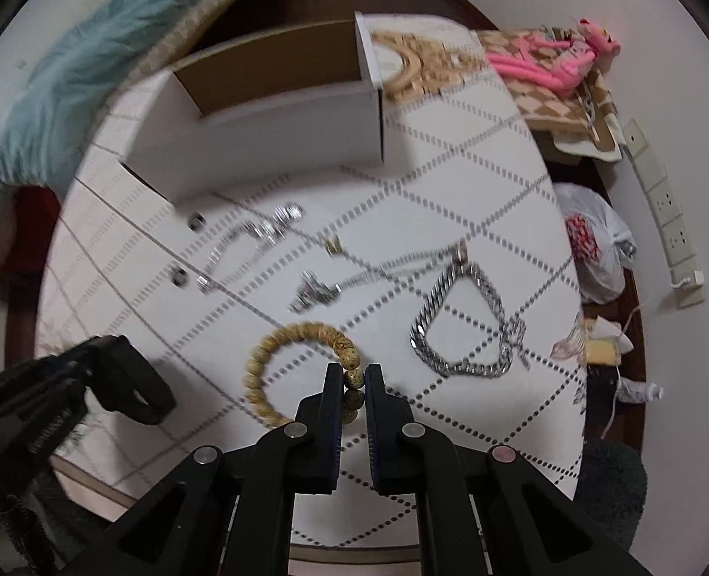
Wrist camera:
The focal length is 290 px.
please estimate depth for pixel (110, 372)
132mm

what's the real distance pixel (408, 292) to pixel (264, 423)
118mm

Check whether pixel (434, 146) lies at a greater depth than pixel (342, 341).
Yes

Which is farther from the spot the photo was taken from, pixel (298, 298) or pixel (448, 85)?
Pixel (448, 85)

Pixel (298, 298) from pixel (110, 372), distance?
136mm

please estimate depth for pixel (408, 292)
172mm

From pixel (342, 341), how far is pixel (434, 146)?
158mm

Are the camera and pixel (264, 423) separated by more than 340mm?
No

